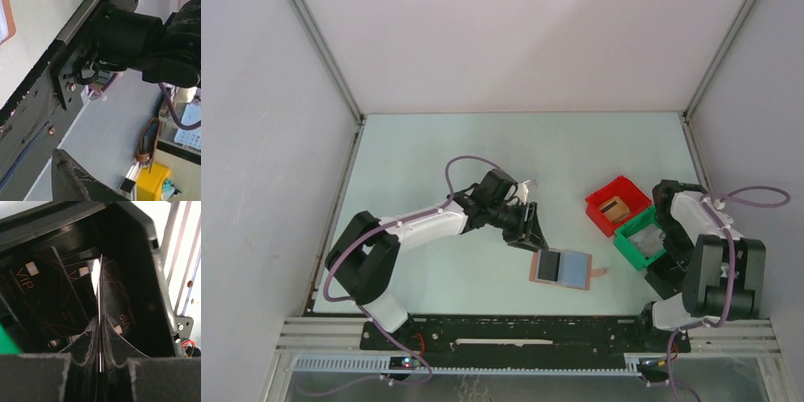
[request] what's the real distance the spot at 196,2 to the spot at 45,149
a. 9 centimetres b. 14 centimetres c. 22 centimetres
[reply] c. 22 centimetres
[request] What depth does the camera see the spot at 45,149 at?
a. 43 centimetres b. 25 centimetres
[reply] a. 43 centimetres
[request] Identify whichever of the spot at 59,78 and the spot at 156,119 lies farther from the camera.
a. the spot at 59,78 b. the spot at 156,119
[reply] b. the spot at 156,119
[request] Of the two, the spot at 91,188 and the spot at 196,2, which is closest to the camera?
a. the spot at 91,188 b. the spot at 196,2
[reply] a. the spot at 91,188
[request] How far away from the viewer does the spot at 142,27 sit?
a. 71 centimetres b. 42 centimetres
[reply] b. 42 centimetres
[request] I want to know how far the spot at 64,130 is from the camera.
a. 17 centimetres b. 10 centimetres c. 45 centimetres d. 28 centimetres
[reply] c. 45 centimetres
